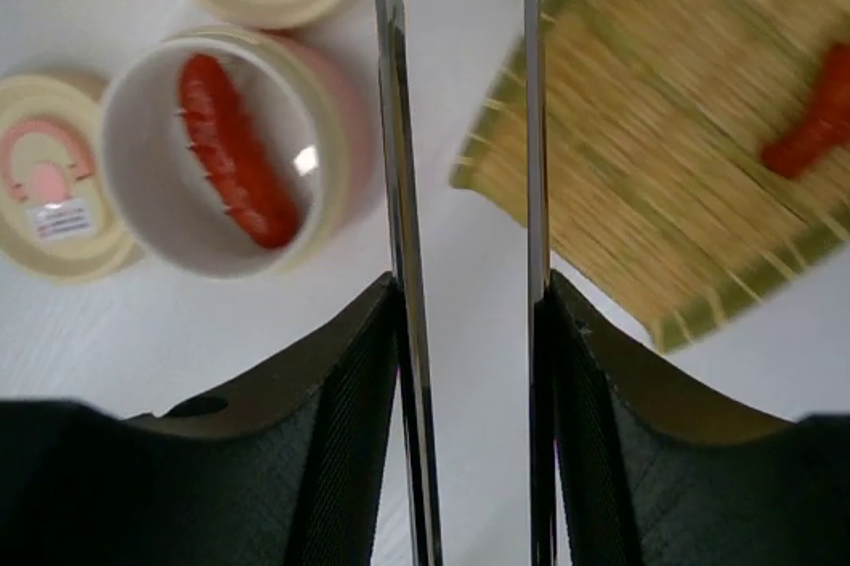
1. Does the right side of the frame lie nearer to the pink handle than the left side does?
no
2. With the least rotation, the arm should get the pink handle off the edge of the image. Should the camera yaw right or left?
right
